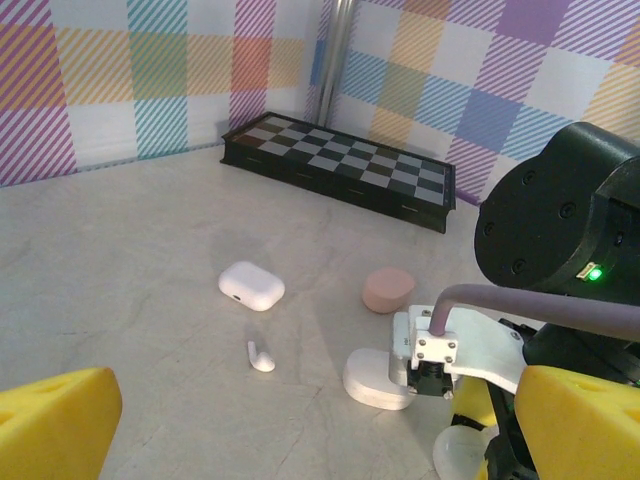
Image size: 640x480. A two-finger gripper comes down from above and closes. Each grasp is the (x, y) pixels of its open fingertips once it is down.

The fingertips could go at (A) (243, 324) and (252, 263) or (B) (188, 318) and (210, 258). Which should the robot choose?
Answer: A

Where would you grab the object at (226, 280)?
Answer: [[210, 276], [292, 309]]

